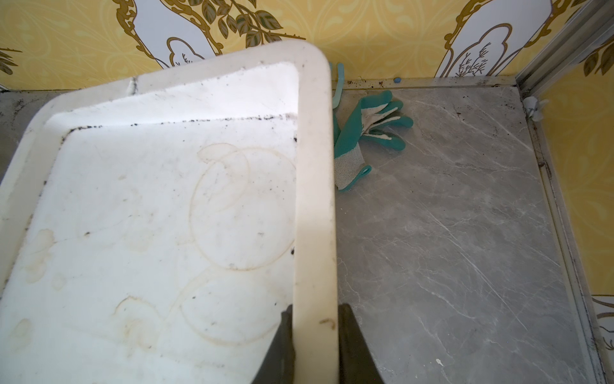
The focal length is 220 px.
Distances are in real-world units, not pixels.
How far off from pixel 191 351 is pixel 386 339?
0.913 ft

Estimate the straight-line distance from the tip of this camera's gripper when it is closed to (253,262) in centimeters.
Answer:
4.5

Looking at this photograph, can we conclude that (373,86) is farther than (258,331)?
Yes

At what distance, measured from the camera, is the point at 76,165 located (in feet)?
0.562

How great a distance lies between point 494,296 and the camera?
31.1 cm

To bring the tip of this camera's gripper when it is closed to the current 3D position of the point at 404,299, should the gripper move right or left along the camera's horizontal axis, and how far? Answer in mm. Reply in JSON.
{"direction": "right", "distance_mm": 133}

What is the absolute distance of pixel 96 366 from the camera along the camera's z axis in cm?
12.0

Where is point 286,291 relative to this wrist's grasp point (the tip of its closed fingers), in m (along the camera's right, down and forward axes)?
(-0.015, -0.002, 0.019)

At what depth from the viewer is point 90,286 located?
0.135 metres

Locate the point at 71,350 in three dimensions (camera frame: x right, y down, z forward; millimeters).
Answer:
(-141, 85, 126)

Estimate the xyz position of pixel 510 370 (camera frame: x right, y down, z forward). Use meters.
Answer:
(0.260, 0.220, 0.285)

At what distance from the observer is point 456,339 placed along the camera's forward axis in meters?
0.299

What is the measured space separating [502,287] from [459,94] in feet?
1.038

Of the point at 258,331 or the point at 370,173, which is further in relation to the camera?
the point at 370,173

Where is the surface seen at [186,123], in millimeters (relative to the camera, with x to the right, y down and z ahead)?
(-92, -47, 157)

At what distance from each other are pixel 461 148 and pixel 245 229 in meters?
0.401

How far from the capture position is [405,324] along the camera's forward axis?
30.9 centimetres

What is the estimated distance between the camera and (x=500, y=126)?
38.3 centimetres

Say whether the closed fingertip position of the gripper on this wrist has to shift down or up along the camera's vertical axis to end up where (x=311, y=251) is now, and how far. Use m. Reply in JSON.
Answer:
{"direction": "up", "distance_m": 0.028}

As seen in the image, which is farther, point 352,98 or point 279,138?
point 352,98

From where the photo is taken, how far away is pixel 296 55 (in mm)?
117

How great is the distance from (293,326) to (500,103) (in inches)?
20.11

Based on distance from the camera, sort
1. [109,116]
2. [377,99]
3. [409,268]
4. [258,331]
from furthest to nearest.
1. [377,99]
2. [409,268]
3. [109,116]
4. [258,331]

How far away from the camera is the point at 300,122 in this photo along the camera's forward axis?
0.107m

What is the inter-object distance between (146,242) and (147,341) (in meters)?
0.053

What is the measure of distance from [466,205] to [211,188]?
1.240ft

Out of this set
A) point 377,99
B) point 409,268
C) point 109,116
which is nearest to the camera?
point 109,116
